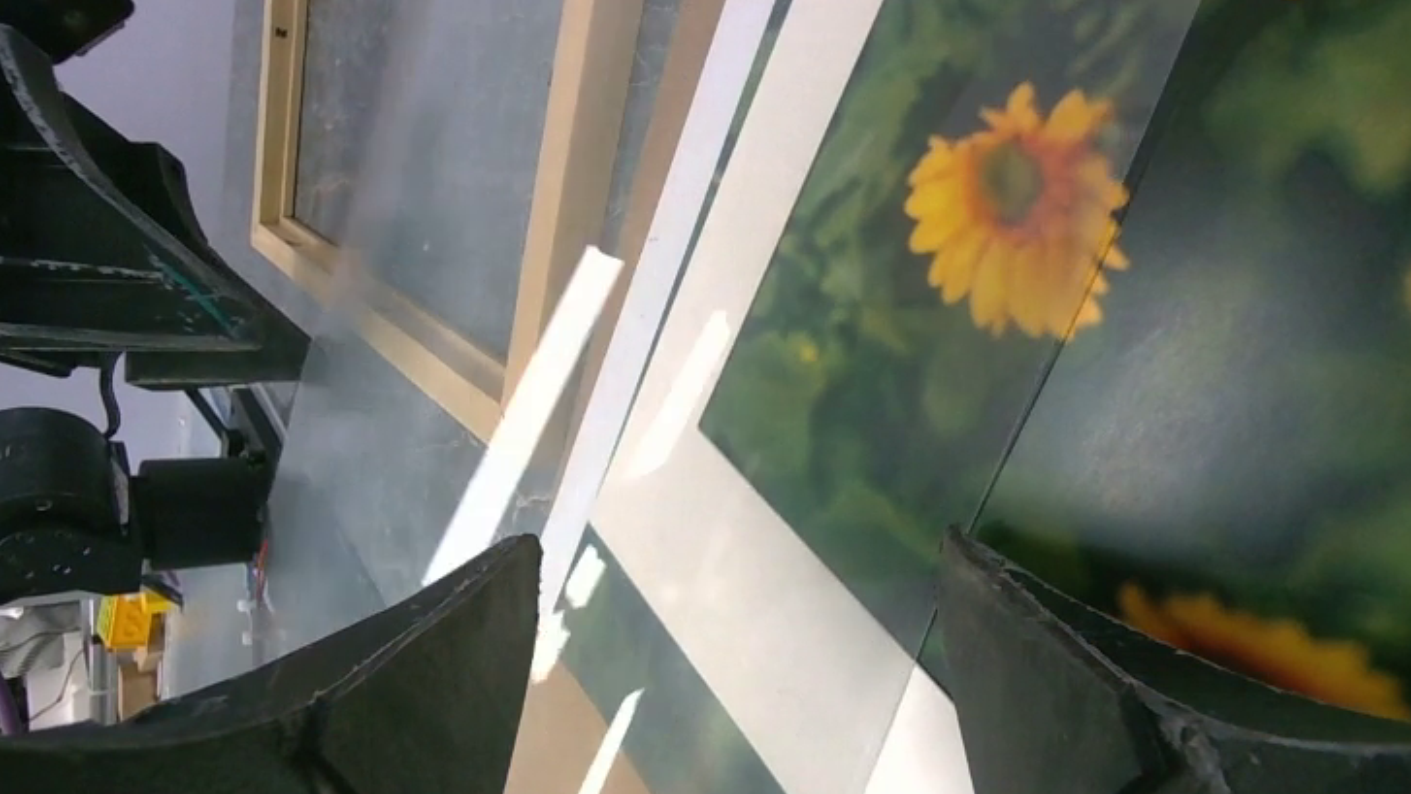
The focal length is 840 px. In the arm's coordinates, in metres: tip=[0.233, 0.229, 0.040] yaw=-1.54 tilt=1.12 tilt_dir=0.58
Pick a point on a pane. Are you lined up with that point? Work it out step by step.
Pane: pixel (1283, 484)
Going straight down, the gripper lands at: (848, 538)
Gap right in the image ≈ 0.077 m
Gap up in the image ≈ 0.014 m
Image right, in the arm's axes = (cos(yaw), sin(yaw)) = (cos(-1.54), sin(-1.54)) = (0.031, -1.000)
Image up, in the arm's axes = (-sin(yaw), cos(yaw)) = (1.000, 0.031)
Move = gap right * image right + gap up * image up = 0.077 * (0.031, -1.000) + 0.014 * (1.000, 0.031) = (0.016, -0.077) m
Target = tip + move = (0.233, 0.229) + (0.016, -0.077) = (0.249, 0.152) m
Distance to move = sqrt(0.016^2 + (-0.077)^2) = 0.079 m
Lined up (within 0.02 m)? 0.079 >= 0.02, so no
